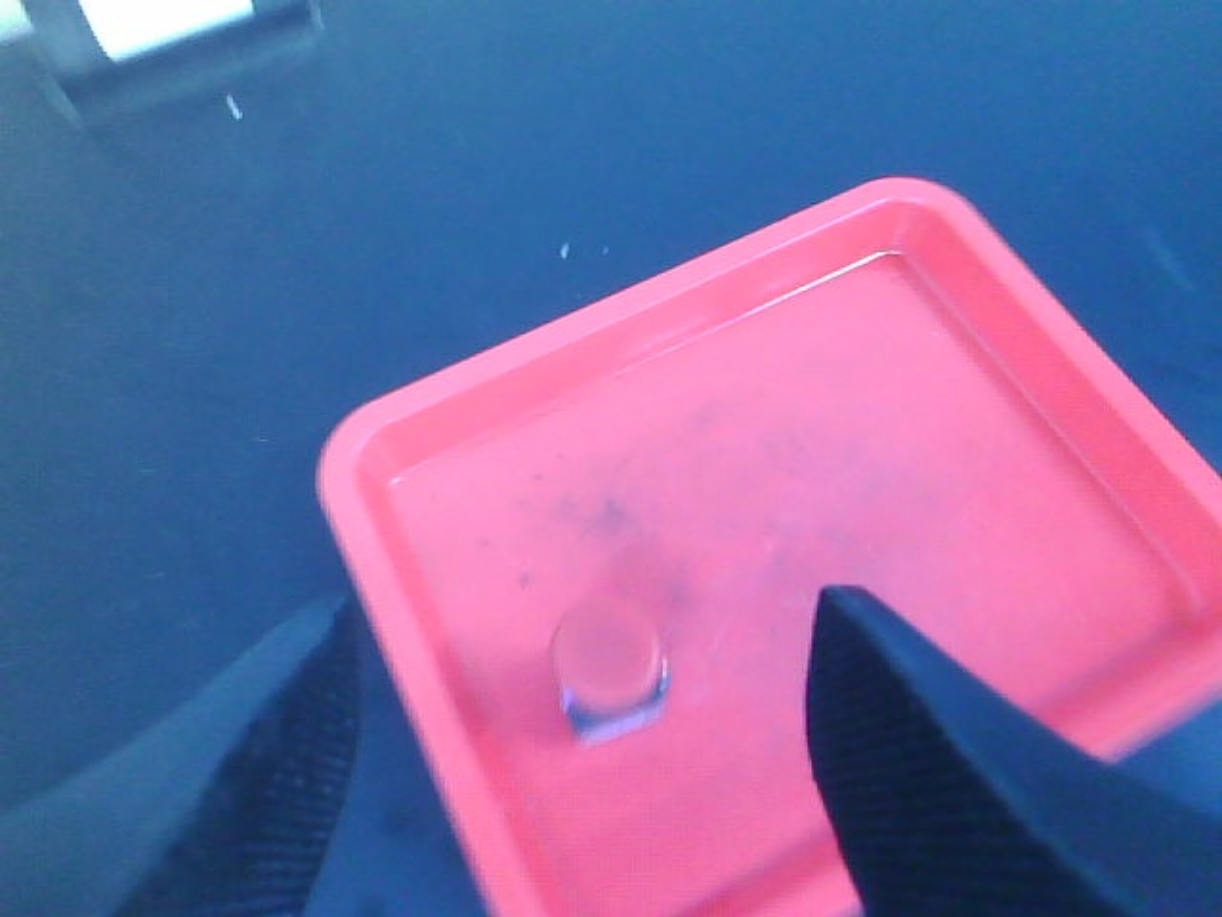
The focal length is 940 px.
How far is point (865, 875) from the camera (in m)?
0.10
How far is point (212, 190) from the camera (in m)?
0.54
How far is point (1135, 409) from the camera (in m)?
0.41
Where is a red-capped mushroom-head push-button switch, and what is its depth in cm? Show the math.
Pixel: (608, 669)
Edge pixels: (557, 678), (666, 657)
Apparent span = √((666 − 557)² + (678 − 657)²) = 111 px
Actual span ≈ 3.8 cm
Distance from the camera = focal length × actual span / apparent span = 940 × 3.8 / 111 = 32.2 cm
